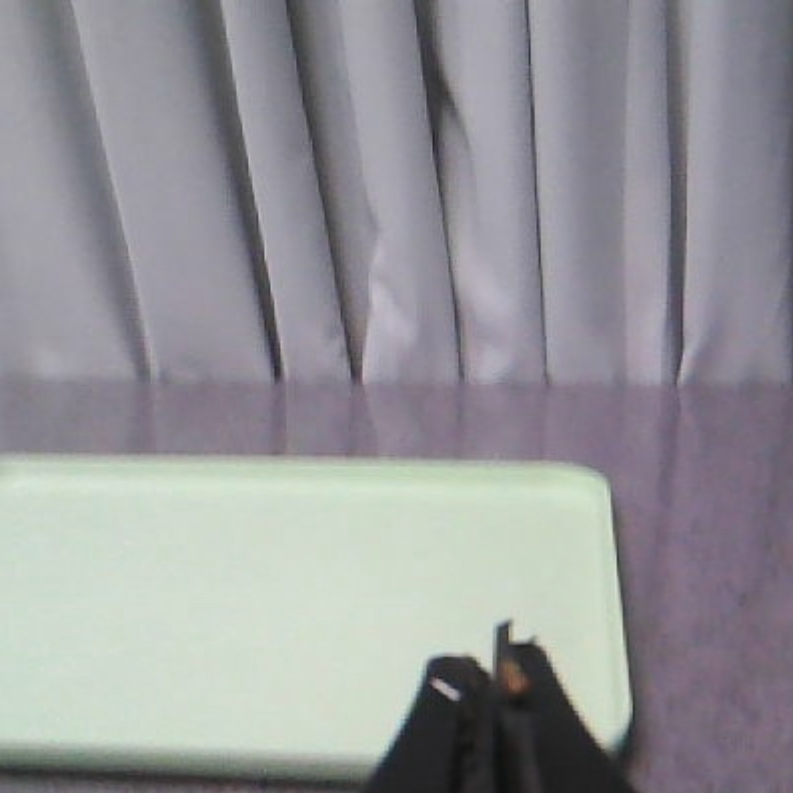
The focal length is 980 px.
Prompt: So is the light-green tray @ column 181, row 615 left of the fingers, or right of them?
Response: Left.

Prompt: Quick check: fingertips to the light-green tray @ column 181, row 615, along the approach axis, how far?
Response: 26.9 cm.

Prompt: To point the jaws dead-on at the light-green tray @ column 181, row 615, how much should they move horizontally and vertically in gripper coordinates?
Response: Left: 12.7 cm and down: 13.8 cm.

